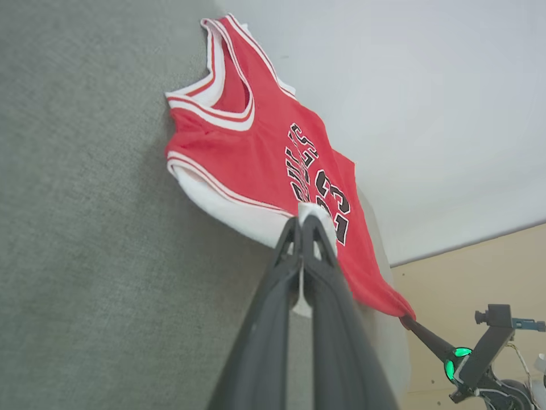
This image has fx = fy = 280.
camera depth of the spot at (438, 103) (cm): 69.2
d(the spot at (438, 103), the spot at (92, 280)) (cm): 81.7
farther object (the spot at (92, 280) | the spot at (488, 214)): spot at (488, 214)
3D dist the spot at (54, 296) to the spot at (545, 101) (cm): 103.3
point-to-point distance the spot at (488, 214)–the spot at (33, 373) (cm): 131.5
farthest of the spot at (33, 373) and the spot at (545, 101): spot at (545, 101)
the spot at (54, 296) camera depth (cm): 13.9
